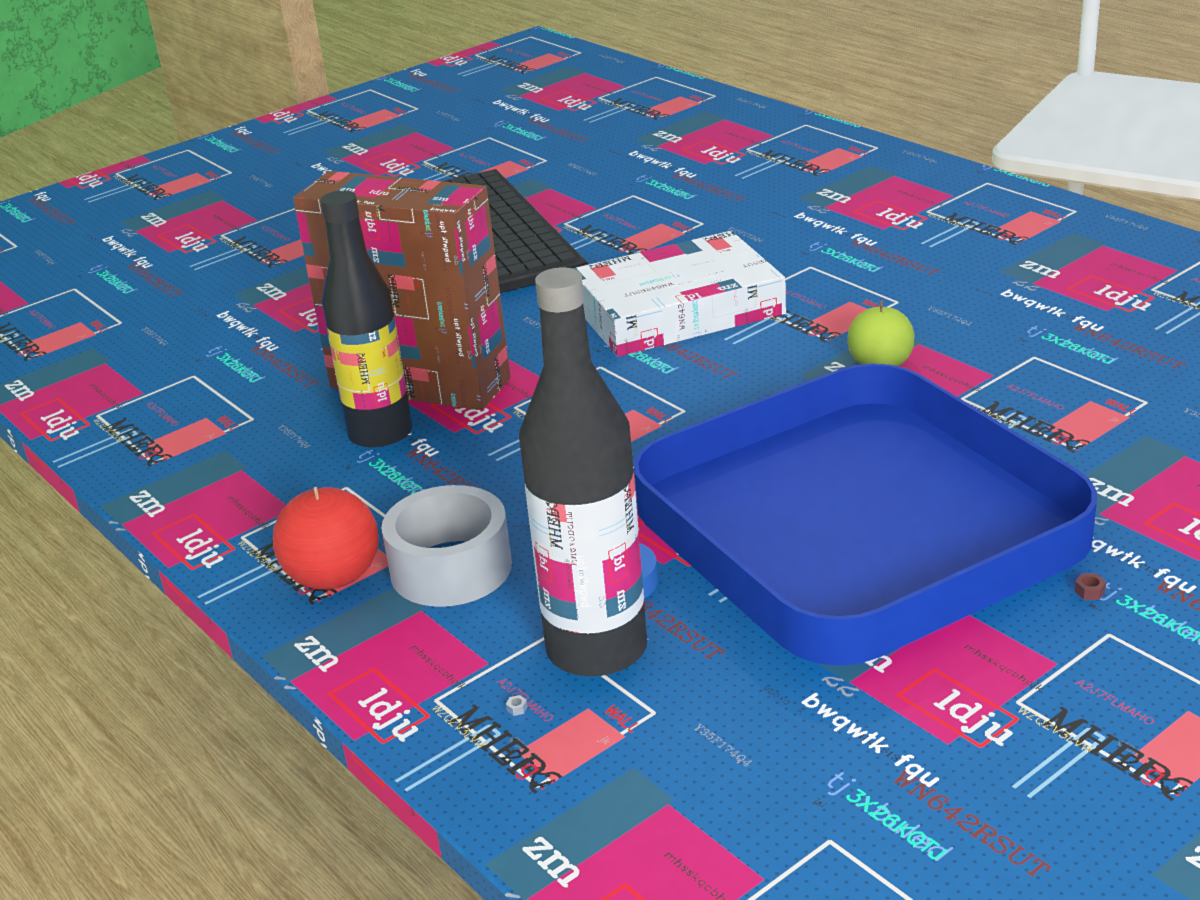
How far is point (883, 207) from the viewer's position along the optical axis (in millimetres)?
1800

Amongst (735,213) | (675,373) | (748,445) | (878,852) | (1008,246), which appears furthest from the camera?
(735,213)

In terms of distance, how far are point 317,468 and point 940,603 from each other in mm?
574

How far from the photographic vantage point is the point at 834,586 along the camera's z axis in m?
1.22

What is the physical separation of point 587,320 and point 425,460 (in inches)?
11.04

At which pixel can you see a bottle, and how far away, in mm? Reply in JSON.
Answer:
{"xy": [362, 332], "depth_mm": 1388}

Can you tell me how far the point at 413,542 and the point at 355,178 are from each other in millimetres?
374

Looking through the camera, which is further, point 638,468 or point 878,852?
point 638,468

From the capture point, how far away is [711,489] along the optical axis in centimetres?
134.4

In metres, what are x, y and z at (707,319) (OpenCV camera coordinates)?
(0.105, -0.128, 1.572)

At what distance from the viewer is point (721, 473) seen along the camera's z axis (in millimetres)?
1363

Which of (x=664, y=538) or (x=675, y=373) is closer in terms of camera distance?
(x=664, y=538)

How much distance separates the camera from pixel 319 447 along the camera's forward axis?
57.38 inches

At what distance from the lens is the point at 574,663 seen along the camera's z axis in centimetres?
115.5

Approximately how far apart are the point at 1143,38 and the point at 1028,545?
349.4 centimetres

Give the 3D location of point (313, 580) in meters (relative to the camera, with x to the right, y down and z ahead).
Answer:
(-0.222, 0.101, 1.240)

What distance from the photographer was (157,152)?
2131 mm

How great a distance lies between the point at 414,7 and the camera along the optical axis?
5.04 meters
